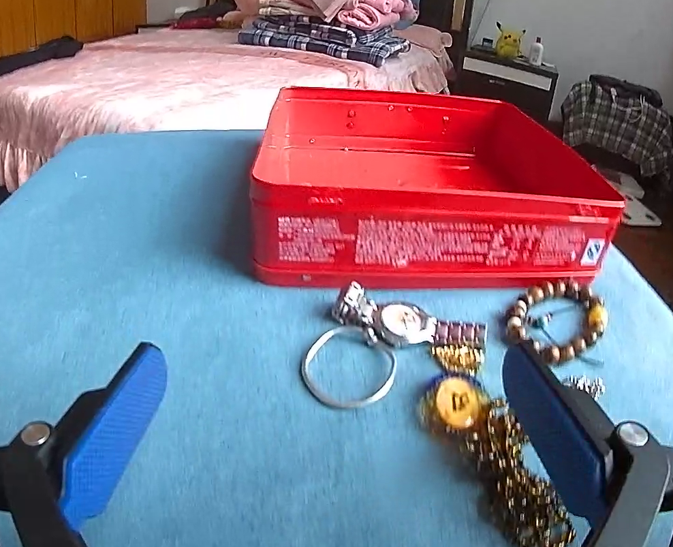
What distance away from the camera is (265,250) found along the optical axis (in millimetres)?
234

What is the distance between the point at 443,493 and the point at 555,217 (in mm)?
168

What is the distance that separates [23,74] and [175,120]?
101.5 centimetres

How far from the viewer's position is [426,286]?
0.826ft

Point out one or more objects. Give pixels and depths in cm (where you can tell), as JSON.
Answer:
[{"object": "blue desk", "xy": [129, 278], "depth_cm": 24.1}, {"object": "red tin", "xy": [429, 189]}, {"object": "watch", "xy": [405, 322], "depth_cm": 22.3}]

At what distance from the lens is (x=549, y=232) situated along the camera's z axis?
0.233 m

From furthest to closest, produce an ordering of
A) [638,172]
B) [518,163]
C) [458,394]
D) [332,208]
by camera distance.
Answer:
[638,172]
[518,163]
[332,208]
[458,394]

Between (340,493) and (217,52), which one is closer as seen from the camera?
(340,493)

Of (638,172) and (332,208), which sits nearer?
(332,208)

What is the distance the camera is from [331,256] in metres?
0.236

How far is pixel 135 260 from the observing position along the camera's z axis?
0.255 m

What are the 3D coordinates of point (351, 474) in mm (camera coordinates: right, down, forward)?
(6, 83, 158)

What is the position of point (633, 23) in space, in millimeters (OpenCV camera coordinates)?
(1626, -1302, 1535)

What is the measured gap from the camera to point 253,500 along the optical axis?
145 millimetres

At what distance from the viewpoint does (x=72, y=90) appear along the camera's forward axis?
30.94 inches

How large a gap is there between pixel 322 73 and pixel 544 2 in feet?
5.413

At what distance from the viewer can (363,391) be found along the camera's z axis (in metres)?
0.193

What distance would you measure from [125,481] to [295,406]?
8.4 centimetres
